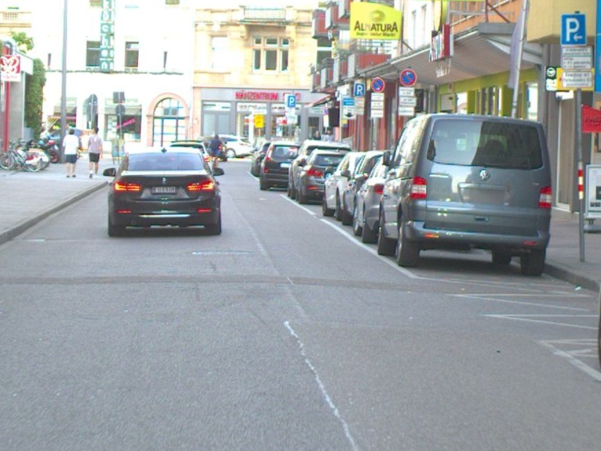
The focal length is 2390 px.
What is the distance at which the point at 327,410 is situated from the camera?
1322 centimetres

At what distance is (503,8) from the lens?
57272 mm

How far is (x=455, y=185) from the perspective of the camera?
97.8 feet

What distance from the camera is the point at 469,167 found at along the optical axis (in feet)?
97.7

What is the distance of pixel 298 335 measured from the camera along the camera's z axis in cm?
1803

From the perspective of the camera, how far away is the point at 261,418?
1296 centimetres

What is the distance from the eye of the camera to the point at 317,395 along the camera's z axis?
46.0 feet

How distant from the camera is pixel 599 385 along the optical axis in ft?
50.8

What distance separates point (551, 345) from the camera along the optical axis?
1839 centimetres
